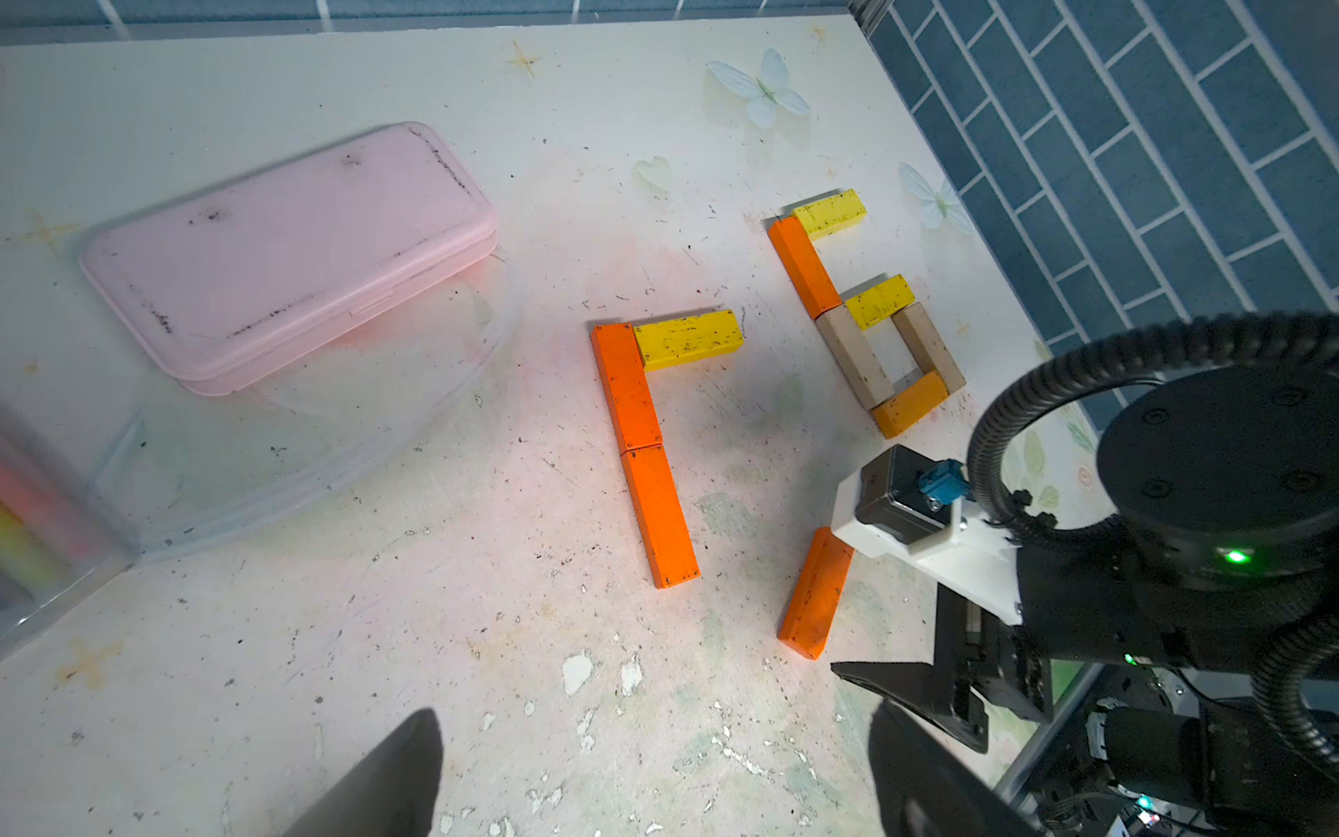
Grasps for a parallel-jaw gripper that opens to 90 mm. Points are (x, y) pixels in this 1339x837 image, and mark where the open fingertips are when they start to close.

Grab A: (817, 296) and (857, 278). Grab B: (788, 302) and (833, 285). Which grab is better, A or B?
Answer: B

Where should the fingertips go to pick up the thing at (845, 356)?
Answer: [[838, 282], [876, 347]]

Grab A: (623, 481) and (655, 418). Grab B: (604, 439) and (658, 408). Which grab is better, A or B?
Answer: B

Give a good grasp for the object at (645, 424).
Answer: [[606, 456], [672, 442]]

